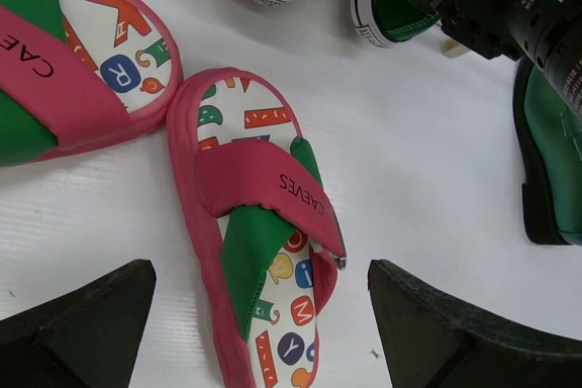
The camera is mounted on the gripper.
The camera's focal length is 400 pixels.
| the green sneaker seen at (386,18) ahead of fingertips along the gripper's axis | 23.1 cm. |
| left or right from the fingertips to the green sneaker seen at (386,18) | Right. |
